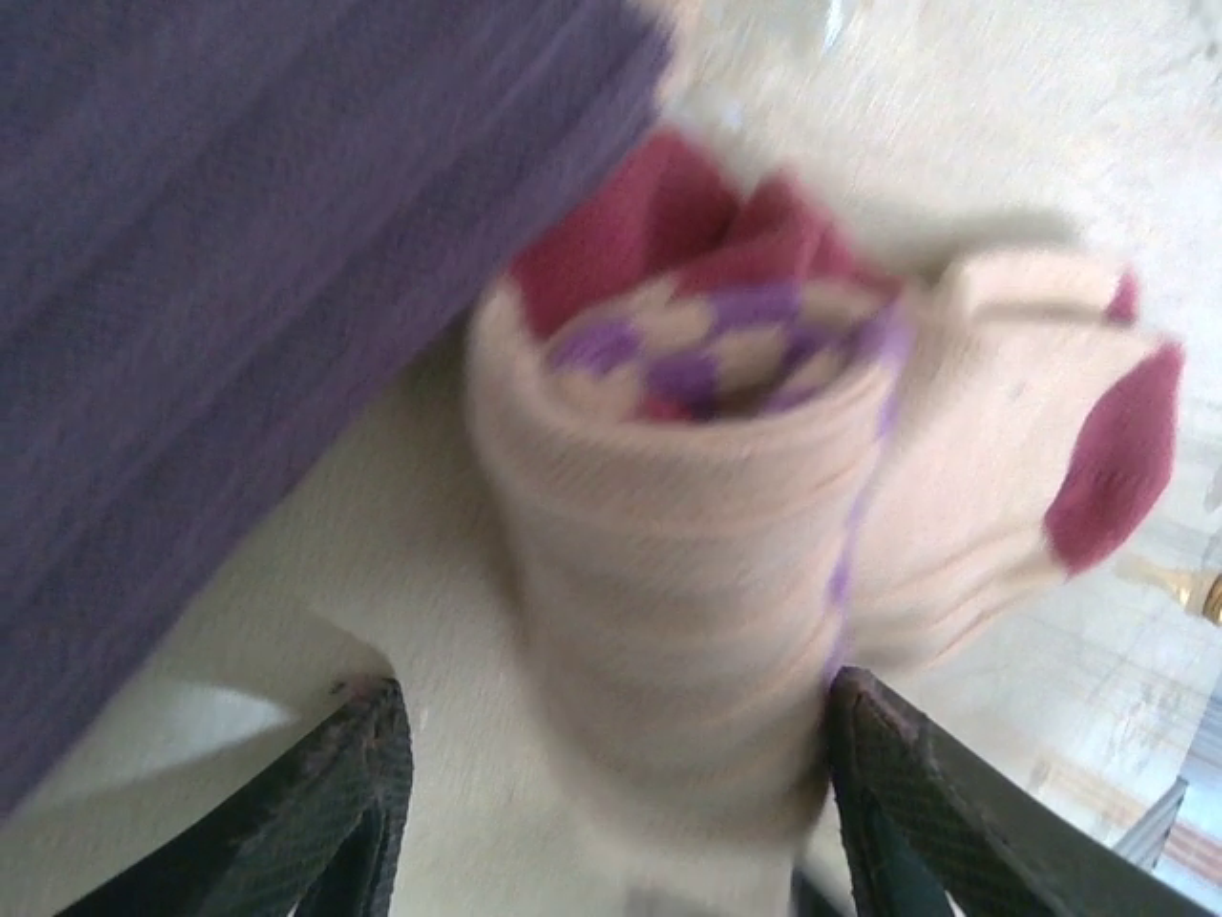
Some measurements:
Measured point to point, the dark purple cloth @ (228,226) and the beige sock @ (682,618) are 2.3 in apart.
